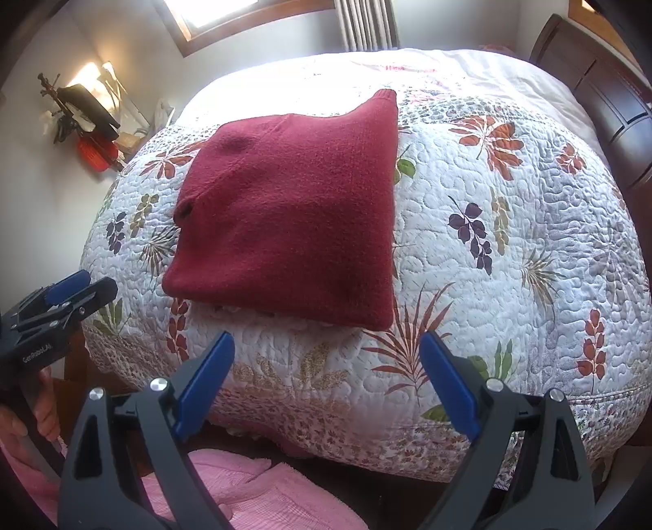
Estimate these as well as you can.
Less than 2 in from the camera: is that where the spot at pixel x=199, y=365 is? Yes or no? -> No
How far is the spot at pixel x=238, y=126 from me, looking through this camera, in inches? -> 11.0 in
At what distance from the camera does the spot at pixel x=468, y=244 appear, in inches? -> 9.8 in
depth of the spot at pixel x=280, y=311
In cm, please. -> 20.1 cm
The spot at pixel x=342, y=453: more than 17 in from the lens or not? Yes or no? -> No
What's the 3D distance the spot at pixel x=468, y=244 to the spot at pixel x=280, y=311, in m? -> 0.211 m
